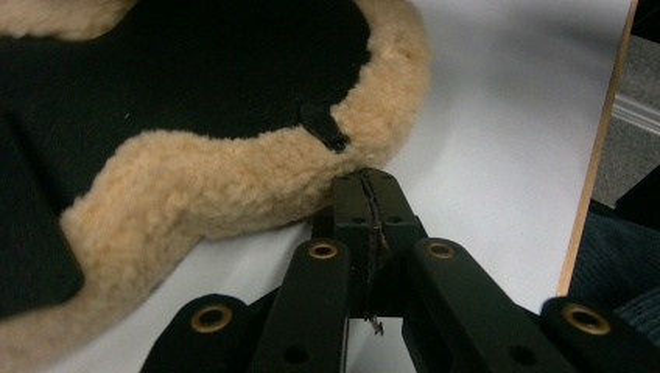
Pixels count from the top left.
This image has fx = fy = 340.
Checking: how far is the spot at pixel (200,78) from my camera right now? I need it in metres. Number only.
0.127
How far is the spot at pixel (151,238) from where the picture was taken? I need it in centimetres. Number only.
8.9
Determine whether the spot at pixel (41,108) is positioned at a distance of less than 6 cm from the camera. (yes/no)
No
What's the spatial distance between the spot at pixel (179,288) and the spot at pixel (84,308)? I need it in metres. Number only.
0.022
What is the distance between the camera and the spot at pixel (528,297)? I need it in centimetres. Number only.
10.4
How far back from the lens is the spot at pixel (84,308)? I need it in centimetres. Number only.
8.3
